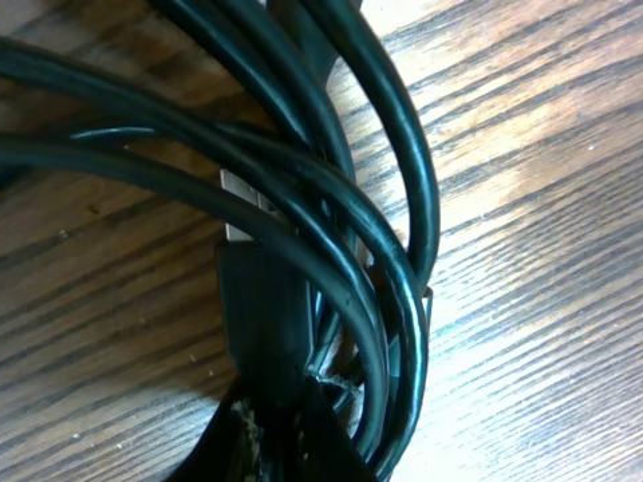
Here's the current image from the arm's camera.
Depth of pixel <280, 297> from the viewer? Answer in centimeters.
7.8 centimeters or so.

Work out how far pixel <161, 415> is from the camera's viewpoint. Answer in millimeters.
Estimated at 93 millimeters.

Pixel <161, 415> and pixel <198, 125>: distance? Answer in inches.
About 2.5 inches.

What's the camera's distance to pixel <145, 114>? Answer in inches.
2.5 inches, roughly.

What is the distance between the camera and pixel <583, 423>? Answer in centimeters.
Close to 13.3 centimeters.

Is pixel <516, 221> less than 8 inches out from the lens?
yes

